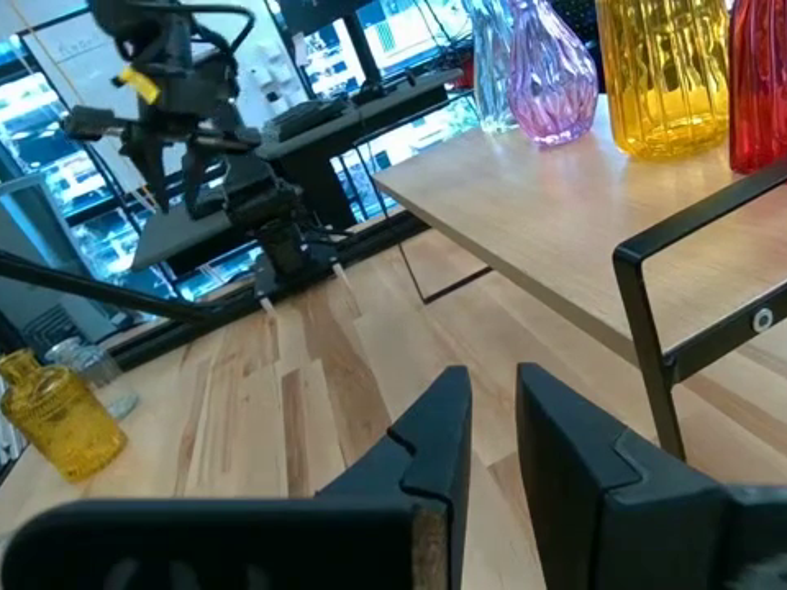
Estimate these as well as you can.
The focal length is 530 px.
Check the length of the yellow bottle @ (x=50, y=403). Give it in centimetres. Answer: Approx. 13cm
